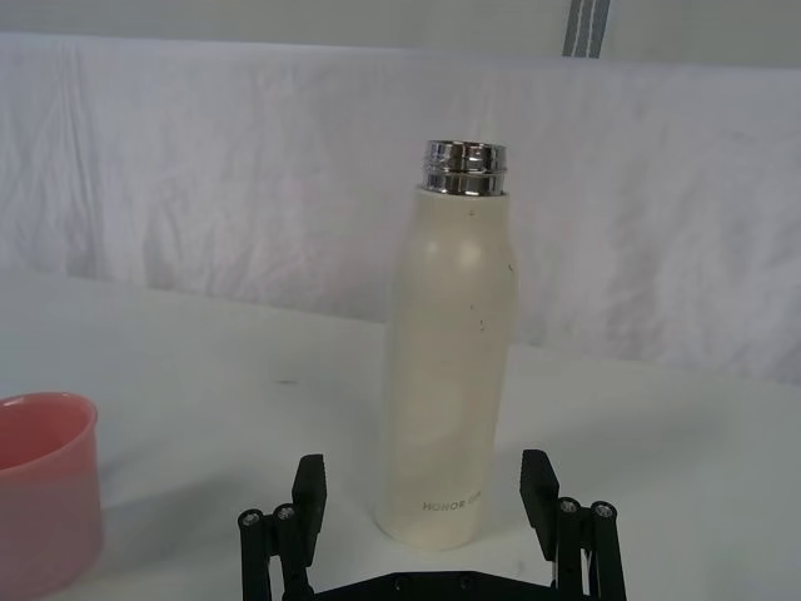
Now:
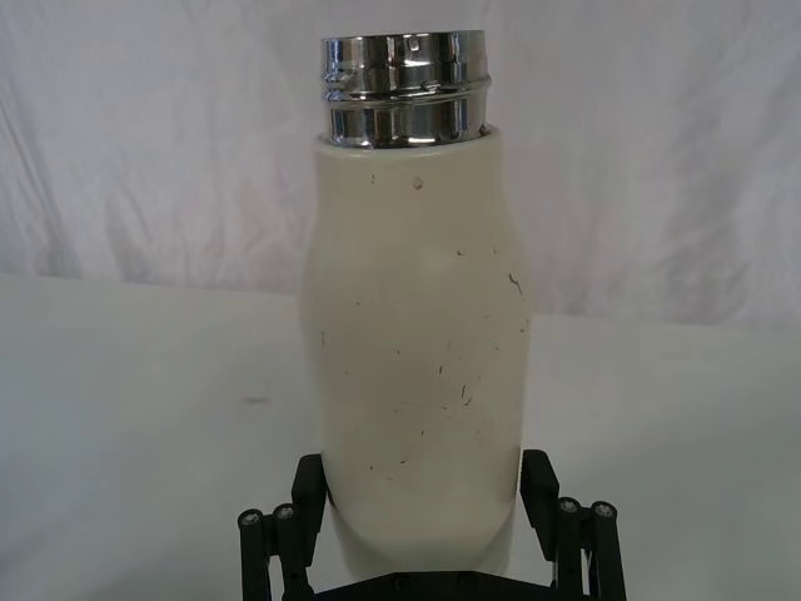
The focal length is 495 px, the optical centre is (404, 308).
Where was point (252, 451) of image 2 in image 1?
[287, 414]
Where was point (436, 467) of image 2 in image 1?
[464, 358]
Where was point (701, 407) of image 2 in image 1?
[622, 411]
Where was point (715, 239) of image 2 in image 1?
[642, 298]
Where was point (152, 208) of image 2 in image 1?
[189, 230]
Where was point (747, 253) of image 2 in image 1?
[665, 311]
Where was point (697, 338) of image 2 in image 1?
[625, 369]
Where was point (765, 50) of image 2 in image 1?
[675, 166]
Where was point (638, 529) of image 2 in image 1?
[571, 476]
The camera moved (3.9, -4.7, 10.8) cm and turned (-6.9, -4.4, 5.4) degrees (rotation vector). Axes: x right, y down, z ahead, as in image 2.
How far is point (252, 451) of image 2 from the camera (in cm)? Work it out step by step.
In image 1: (287, 414)
Lens distortion: small
Corrected for the turn = (287, 414) rotated by (6.9, 4.4, -5.4) degrees = (336, 360)
Parallax in y = 360 − 451 = -91 px
Pixels from centre = 360 − 308 = 52 px
Depth = (focal length × move down − pixels from centre × move ahead) ÷ parallax = (495 × (-4.7) − 52 × 10.8) ÷ (-91) = (-2326.5 − 561.6) ÷ (-91) = -2888.1 ÷ (-91) = 31.7 cm
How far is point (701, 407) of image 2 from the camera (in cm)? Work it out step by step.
In image 1: (622, 411)
Lens distortion: small
Corrected for the turn = (622, 411) rotated by (6.9, 4.4, -5.4) degrees = (671, 330)
Parallax in y = 330 − 407 = -77 px
Pixels from centre = 330 − 308 = 22 px
Depth = (focal length × move down − pixels from centre × move ahead) ÷ parallax = (495 × (-4.7) − 22 × 10.8) ÷ (-77) = (-2326.5 − 237.6) ÷ (-77) = -2564.1 ÷ (-77) = 33.3 cm
